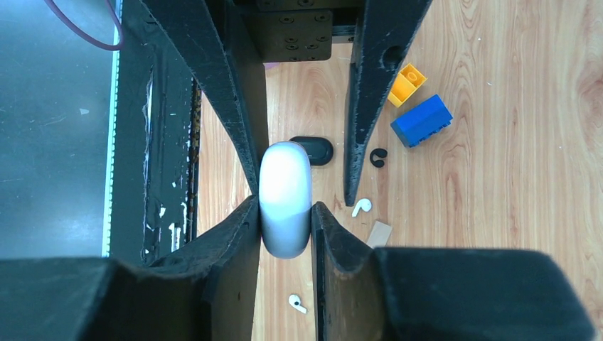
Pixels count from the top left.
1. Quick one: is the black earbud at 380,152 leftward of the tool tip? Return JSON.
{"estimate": false}
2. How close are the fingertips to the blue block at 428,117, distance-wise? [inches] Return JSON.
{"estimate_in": 12.2}
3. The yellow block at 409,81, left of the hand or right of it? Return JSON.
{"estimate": "right"}
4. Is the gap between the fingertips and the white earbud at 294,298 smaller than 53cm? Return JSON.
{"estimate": true}
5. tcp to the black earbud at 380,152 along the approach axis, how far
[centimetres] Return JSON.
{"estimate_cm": 20.5}
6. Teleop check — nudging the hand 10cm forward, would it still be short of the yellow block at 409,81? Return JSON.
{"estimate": true}
